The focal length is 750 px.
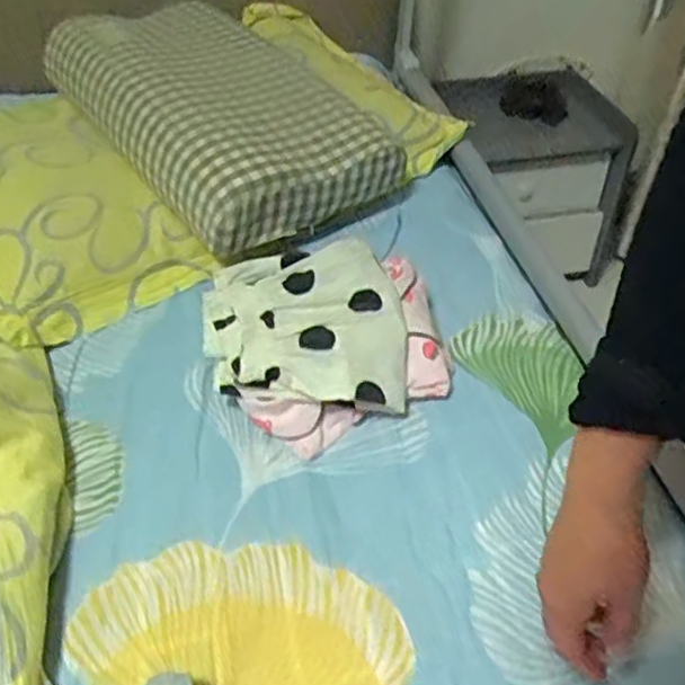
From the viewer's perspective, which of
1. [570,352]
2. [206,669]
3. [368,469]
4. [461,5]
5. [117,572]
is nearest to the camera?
[206,669]

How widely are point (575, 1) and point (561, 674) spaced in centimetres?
150.9

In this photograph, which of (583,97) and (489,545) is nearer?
(489,545)

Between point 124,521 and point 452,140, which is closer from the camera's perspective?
point 124,521

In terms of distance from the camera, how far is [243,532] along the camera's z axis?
2.196 feet

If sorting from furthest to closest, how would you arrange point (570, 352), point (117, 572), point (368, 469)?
point (570, 352) > point (368, 469) > point (117, 572)

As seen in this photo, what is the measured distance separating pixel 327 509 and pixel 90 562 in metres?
0.211

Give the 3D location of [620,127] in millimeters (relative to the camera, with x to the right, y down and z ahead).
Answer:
(565, -436, 1519)

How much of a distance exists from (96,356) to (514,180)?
90.4 centimetres

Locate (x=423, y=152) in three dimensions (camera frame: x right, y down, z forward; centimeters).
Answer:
(11.1, -26.1, 102.7)

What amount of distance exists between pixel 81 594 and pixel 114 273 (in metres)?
0.389

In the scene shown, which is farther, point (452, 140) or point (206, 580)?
point (452, 140)

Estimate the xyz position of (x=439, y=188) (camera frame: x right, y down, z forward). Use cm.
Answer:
(13.5, -21.3, 103.5)

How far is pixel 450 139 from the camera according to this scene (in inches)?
41.34

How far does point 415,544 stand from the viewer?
652 mm

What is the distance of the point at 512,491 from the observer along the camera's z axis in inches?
26.64

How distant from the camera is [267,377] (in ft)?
2.346

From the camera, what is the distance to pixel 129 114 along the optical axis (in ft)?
3.061

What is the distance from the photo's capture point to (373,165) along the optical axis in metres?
0.908

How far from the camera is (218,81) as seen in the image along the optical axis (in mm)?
979

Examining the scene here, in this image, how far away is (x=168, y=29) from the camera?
1.096m

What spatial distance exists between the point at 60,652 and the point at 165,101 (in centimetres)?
64.2

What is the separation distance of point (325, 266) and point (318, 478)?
0.714 ft
